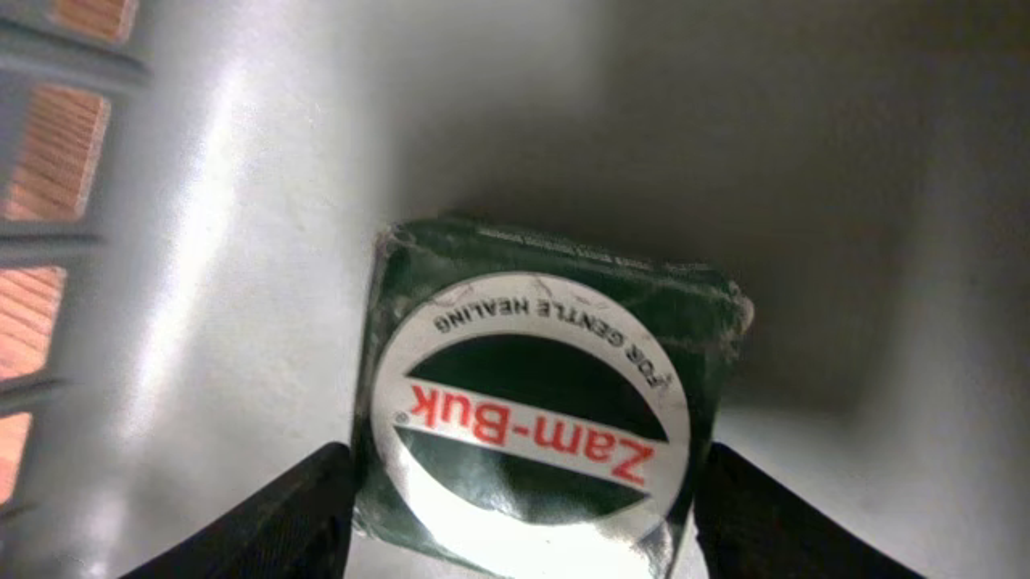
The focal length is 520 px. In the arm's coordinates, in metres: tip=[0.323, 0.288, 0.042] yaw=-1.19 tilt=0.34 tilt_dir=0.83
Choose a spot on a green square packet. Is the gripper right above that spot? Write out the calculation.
Green square packet: pixel (549, 354)
Where the gripper would land: (513, 474)
Offset right in the picture: about 0.007 m
Offset up in the picture: about 0.025 m
Picture right, in the arm's axes = (cos(yaw), sin(yaw)) = (cos(-1.19), sin(-1.19)) = (0.372, -0.928)
Picture up, in the arm's axes = (-sin(yaw), cos(yaw)) = (0.928, 0.372)
Move = offset right * picture right + offset up * picture up = 0.007 * (0.372, -0.928) + 0.025 * (0.928, 0.372) = (0.026, 0.003) m
New position = tip + move = (0.323, 0.288) + (0.026, 0.003) = (0.349, 0.291) m
Distance to move = sqrt(0.026^2 + 0.003^2) = 0.026 m
Lined up (within 0.02 m)? 0.026 >= 0.02, so no
